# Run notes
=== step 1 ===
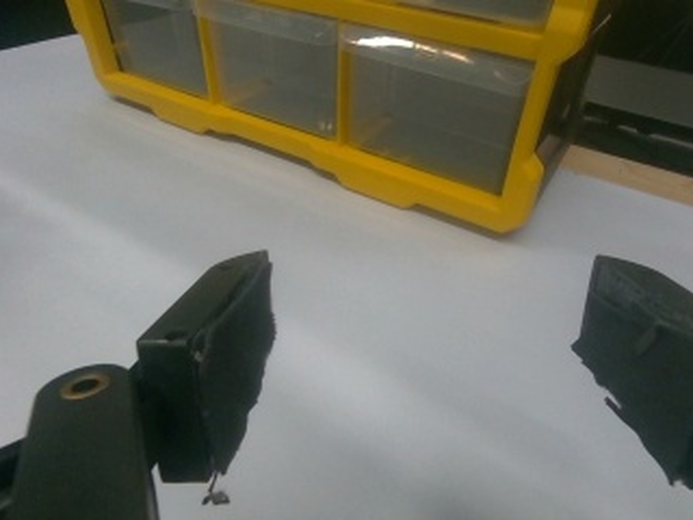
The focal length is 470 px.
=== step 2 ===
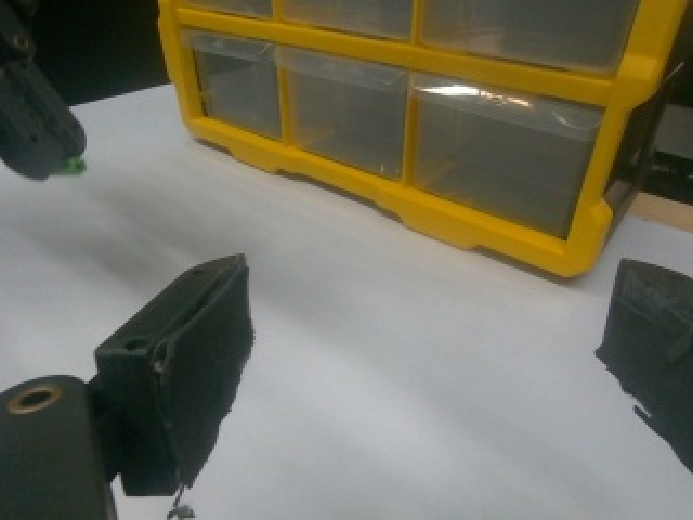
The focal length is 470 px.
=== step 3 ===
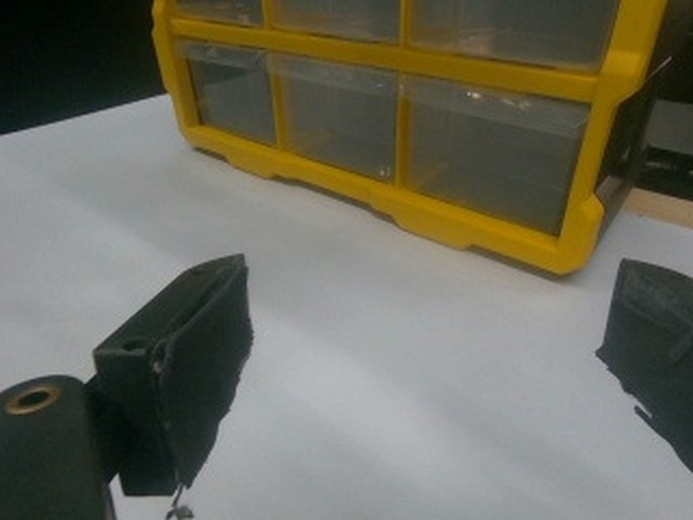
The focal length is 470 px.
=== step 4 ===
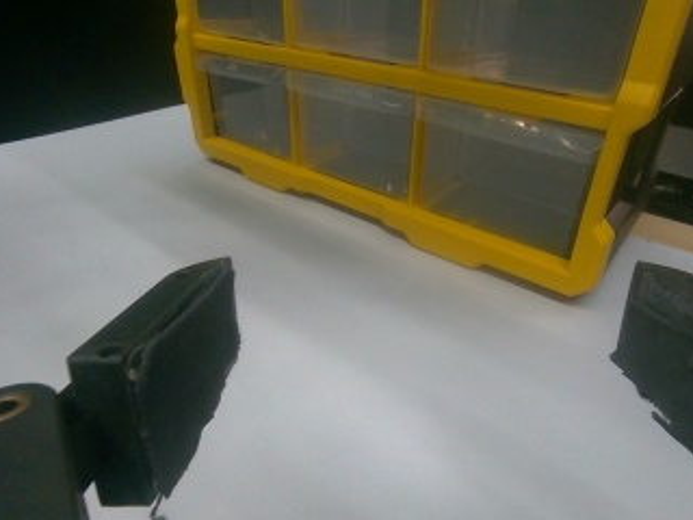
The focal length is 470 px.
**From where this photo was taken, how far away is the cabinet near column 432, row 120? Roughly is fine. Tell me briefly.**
293 millimeters.

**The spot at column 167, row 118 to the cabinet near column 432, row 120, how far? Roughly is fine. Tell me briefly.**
Around 444 millimeters, point to point.

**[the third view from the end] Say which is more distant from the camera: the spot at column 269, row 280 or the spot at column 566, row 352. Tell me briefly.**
It would be the spot at column 269, row 280.

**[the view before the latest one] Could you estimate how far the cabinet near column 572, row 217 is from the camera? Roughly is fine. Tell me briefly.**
Around 254 millimeters.

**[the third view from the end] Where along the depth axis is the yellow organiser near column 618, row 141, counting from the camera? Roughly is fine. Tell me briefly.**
Estimated at 226 millimeters.

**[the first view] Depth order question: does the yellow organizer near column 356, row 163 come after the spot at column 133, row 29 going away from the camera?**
No.

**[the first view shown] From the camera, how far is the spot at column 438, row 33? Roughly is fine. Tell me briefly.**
245 millimeters from the camera.

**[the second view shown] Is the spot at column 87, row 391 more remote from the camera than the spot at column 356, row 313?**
No.

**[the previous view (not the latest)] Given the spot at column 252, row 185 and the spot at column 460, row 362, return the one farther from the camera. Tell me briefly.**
The spot at column 252, row 185 is farther.

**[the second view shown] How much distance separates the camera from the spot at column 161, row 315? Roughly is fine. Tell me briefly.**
It's about 76 millimeters away.

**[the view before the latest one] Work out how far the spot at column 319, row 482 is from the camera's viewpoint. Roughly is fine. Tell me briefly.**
Roughly 188 millimeters from the viewpoint.

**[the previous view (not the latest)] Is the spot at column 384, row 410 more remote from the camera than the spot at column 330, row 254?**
No.

